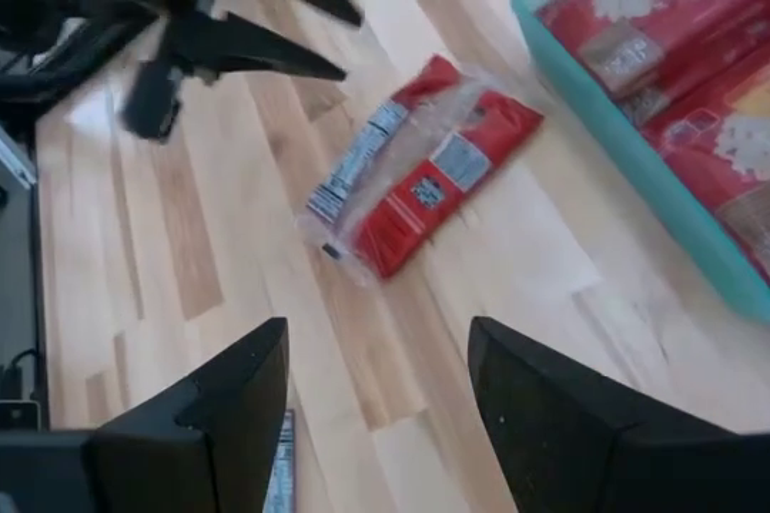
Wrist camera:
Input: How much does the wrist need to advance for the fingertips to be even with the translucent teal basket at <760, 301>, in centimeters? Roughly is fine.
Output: 9cm.
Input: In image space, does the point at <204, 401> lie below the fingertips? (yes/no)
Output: Yes.
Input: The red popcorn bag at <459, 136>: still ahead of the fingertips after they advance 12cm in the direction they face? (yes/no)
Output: Yes.
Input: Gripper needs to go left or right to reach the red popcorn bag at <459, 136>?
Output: Right.
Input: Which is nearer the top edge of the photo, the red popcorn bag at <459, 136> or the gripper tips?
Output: The red popcorn bag at <459, 136>.
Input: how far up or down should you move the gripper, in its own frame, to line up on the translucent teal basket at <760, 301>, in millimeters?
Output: 34mm down.
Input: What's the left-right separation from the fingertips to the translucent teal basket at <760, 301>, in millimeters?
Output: 179mm right.
